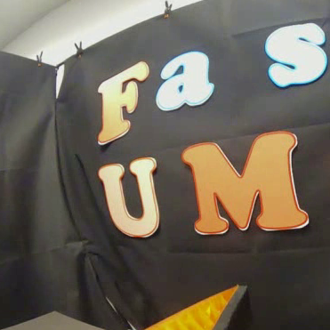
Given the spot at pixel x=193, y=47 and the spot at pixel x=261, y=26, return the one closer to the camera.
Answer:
the spot at pixel x=261, y=26
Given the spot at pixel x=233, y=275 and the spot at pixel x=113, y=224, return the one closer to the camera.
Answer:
the spot at pixel x=233, y=275
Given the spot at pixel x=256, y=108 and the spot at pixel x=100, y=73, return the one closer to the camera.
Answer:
the spot at pixel x=256, y=108
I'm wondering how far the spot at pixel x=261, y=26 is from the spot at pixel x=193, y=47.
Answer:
Approximately 0.272 meters.
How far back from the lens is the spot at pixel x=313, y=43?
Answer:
About 0.774 meters from the camera.
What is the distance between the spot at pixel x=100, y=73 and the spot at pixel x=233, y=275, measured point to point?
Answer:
Roughly 1.165 meters.
